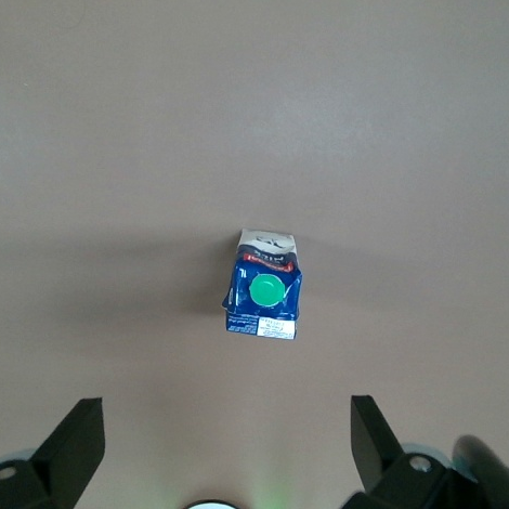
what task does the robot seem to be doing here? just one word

grasping

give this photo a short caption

gripper approaching a small carton

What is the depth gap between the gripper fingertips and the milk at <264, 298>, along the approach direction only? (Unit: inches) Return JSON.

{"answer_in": 9.9}

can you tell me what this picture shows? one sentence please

a small blue and white carton with a green cap sits on a plain greyish surface, with dark gripper fingers visible at the bottom corners.

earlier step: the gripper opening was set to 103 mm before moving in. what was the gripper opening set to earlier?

it was 103 mm

